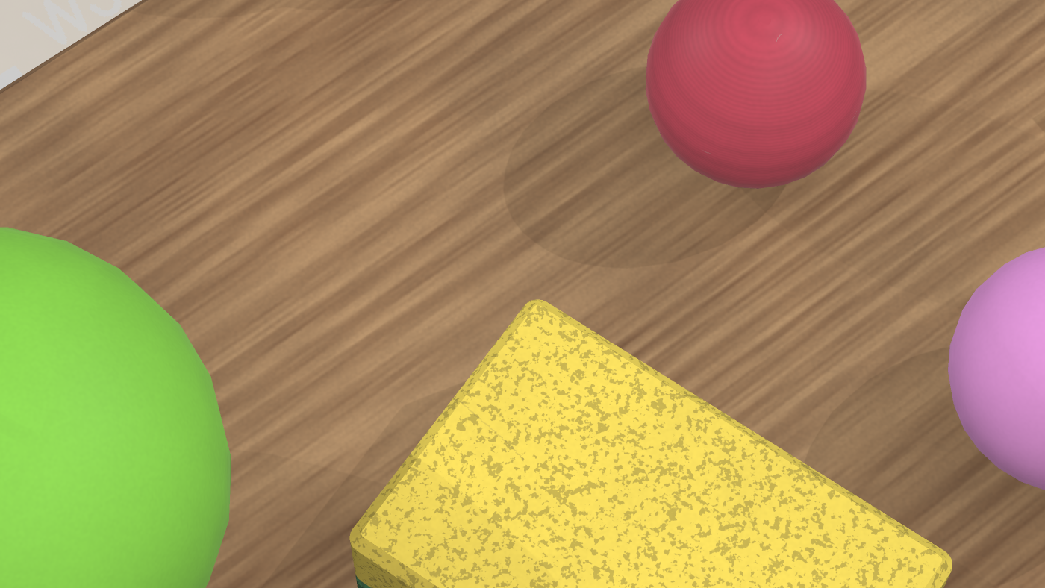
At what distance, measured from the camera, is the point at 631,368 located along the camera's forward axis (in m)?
0.439

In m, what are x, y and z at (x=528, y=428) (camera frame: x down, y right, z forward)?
(0.023, 0.001, 0.434)

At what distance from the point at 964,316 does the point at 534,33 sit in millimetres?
106

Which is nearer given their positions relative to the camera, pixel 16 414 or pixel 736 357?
pixel 16 414

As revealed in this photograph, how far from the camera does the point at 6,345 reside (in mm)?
387

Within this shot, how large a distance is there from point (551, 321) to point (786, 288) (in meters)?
0.053

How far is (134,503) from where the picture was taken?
1.276 feet

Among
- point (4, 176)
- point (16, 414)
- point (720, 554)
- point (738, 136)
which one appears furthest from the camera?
point (4, 176)

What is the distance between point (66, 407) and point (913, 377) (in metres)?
0.160

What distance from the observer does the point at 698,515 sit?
42.8 cm

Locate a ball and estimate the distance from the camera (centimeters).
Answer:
[755, 86], 45.0 centimeters

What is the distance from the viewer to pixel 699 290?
1.553 ft

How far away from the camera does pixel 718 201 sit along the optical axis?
0.481 meters

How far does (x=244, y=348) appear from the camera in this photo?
1.535 feet

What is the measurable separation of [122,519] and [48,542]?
1.2 centimetres

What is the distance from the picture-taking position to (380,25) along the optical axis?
0.498 metres

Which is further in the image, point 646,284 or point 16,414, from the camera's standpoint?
point 646,284

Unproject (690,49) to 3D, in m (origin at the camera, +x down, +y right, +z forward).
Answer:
(-0.043, 0.030, 0.455)
